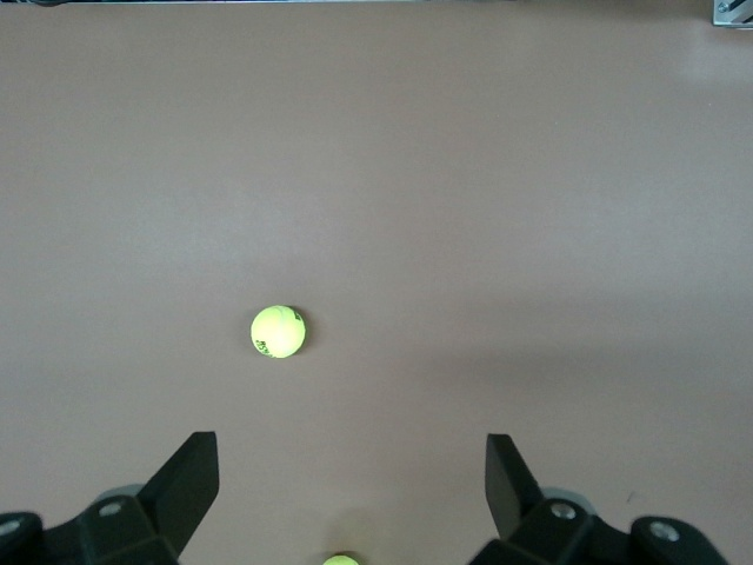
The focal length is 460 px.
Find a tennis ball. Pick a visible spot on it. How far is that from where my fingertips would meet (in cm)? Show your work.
Where the fingertips would meet: at (351, 460), depth ≈ 16.4 cm
Tennis ball: at (278, 328), depth ≈ 56.7 cm
Ahead = object depth − fingertip depth = 56.7 − 16.4 = 40.3 cm
Right of the fingertips ≈ -11.6 cm
Down from the fingertips ≈ -1.1 cm
Distance = √(ahead² + right² + down²) = √(40.3² + (-11.6)² + (-1.1)²) = 42.0 cm
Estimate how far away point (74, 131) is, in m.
0.608
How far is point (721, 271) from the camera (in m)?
0.623
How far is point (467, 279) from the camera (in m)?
0.622
